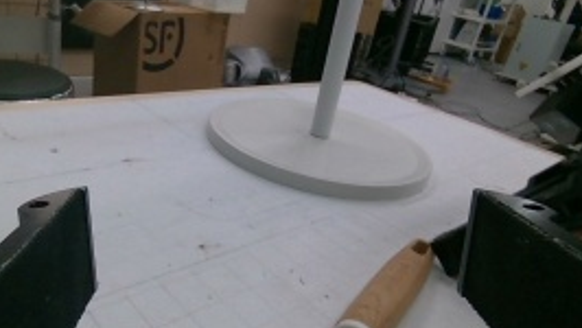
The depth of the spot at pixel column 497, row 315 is 9.6 cm.
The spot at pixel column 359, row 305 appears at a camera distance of 22.6 cm.
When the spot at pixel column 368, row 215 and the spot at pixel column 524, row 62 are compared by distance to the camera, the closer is the spot at pixel column 368, row 215.
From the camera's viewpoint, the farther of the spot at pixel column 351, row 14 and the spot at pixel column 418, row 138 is the spot at pixel column 418, row 138.
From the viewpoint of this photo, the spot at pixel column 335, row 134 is 47.5 cm away.
